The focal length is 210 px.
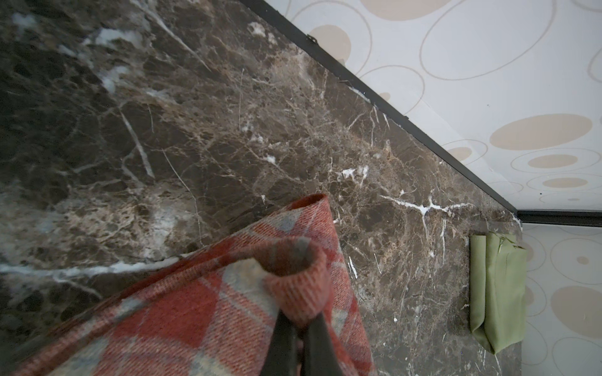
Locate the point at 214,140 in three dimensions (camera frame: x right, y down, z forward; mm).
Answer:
(-67, -35, 166)

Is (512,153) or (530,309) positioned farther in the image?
(530,309)

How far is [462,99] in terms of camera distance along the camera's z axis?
29.5cm

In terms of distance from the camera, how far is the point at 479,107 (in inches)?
11.87

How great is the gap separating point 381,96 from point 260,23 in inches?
7.83

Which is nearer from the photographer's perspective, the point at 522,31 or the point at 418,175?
the point at 522,31

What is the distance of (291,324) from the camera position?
0.249ft

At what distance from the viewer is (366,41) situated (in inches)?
9.54

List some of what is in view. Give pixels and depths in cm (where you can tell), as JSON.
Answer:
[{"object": "plaid skirt", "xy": [195, 309]}, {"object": "folded olive-green skirt", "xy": [494, 293], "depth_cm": 37.5}]

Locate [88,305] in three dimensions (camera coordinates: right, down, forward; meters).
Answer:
(-0.124, 0.065, 0.124)

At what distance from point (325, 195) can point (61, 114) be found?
189 millimetres

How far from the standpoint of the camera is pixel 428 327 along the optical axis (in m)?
0.311

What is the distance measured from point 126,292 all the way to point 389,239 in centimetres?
26.7

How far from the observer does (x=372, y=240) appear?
0.841 ft

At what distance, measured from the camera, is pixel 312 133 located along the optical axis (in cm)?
21.6

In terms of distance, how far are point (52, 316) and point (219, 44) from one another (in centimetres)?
19.8

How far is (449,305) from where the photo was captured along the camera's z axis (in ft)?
1.141

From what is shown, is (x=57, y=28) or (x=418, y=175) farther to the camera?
(x=418, y=175)
